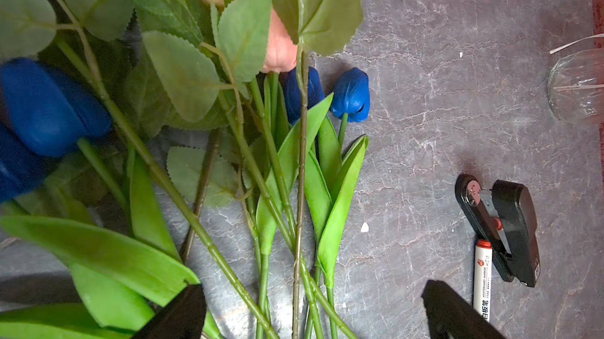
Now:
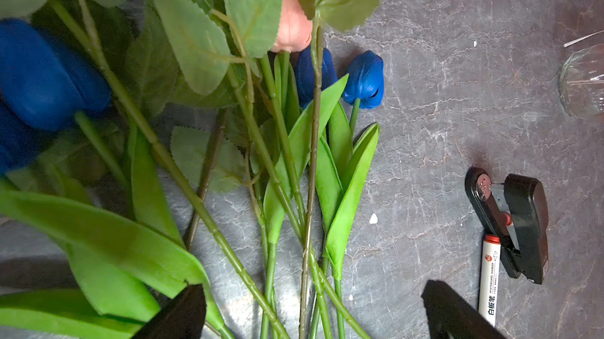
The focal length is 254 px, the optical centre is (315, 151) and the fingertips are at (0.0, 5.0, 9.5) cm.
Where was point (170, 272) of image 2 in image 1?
[166, 285]
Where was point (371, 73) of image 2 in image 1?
[357, 89]
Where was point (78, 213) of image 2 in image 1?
[81, 232]
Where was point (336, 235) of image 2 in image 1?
[327, 245]
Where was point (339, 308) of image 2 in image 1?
[332, 316]
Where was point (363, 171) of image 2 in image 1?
[352, 183]
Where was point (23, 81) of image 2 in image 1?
[30, 114]
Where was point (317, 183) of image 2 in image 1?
[307, 195]
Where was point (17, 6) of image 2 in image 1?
[25, 46]
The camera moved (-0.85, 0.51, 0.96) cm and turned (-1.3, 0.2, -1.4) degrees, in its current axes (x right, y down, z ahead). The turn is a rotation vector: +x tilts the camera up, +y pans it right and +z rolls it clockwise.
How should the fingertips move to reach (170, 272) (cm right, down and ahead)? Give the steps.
Same point in image 1: (166, 285)
Lens distortion: small
Without the rotation = (166, 285) rotated by (1.3, -0.2, 1.4) degrees = (163, 274)
Parallax in x = 163 - 170 = -7 px, too small to triangulate
Depth by eye ≈ 12.8 cm
Right of the camera ≈ -7.3 cm
Down from the camera ≈ 5.7 cm
Offset = (right, down, depth) - fingertips = (-7.3, 5.7, 12.8) - (0.0, 5.0, 9.5) = (-7.3, 0.7, 3.3) cm
If I closed now, would that point be between the fingertips? no
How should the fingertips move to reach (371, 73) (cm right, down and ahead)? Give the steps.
Same point in image 1: (357, 89)
Lens distortion: small
Without the rotation = (357, 89) rotated by (1.3, -0.2, 1.4) degrees = (358, 84)
Parallax in x = 358 - 371 = -13 px
Pixels from centre = 358 - 315 = 43 px
Depth = (focal length * move right - pixels from centre * move ahead) / parallax = (254 * (-0.85) - 43 * 0.96) / (-13) = (-215.9 - 41.28) / (-13) = -257.18 / (-13) = 19.8 cm
Right of the camera ≈ 4.4 cm
Down from the camera ≈ -5.8 cm
Offset = (right, down, depth) - fingertips = (4.4, -5.8, 19.8) - (0.0, 5.0, 9.5) = (4.4, -10.8, 10.3) cm
If I closed now, would that point be between the fingertips? no
